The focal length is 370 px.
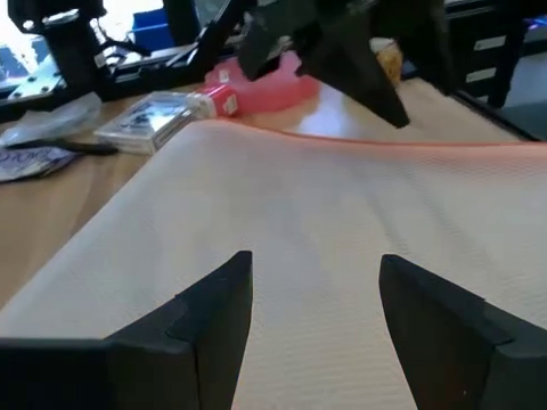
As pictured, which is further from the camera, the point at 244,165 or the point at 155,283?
the point at 244,165

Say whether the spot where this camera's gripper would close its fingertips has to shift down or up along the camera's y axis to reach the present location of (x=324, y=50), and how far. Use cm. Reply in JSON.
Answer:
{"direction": "up", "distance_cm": 11.7}

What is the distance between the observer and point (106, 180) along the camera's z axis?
313 millimetres

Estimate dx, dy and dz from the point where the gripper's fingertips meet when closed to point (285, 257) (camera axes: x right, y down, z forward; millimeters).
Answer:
(-6, 11, 110)

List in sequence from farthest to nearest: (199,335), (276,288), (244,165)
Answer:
1. (244,165)
2. (276,288)
3. (199,335)

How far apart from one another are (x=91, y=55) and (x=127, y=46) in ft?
0.213

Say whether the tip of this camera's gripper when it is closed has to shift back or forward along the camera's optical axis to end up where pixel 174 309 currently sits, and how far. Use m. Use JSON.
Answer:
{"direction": "back", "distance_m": 0.039}

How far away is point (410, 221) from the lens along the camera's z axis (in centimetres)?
22.9

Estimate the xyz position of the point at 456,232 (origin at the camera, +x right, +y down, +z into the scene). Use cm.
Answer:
(10.9, 1.7, 21.6)

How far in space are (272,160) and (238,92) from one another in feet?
0.330

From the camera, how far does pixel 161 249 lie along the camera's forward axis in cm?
23.9

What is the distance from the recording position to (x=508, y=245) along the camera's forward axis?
0.203 m

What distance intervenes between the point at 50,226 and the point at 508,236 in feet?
1.007

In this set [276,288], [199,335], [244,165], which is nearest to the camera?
[199,335]

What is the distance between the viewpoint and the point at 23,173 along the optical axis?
32.4cm

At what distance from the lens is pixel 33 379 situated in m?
0.036

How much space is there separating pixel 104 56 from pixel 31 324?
1.133 feet

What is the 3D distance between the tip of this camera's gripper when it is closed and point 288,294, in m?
0.094

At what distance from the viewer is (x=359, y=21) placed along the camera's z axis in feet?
0.710

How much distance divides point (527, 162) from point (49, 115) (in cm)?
45.7

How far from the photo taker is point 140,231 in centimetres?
25.6

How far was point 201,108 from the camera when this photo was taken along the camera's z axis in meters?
0.357

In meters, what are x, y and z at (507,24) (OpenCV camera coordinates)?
(0.325, -0.251, 0.500)

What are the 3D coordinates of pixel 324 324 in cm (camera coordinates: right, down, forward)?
(2.5, 5.9, 18.2)

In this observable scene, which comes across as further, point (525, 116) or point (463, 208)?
point (525, 116)

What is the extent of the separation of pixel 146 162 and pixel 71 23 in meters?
0.200
